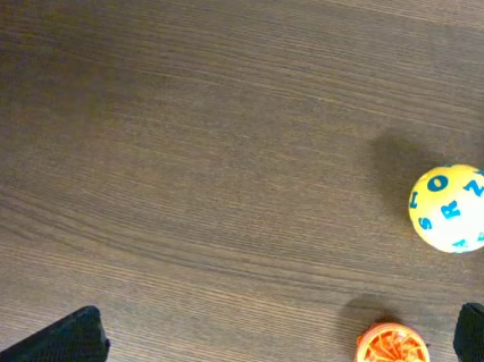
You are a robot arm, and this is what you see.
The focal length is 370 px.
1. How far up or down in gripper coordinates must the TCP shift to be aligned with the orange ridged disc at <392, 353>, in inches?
Go 5.8 in down.
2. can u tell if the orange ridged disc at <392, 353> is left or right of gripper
Right!
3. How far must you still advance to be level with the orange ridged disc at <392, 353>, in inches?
About 4.6 in.
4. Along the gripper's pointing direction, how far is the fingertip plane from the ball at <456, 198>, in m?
0.153 m.
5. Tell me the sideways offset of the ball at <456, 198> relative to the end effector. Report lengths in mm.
117 mm to the right, more or less.
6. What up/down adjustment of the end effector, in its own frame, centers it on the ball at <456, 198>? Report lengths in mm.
Shift 40 mm down.
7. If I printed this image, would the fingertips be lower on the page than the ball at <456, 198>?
Yes.
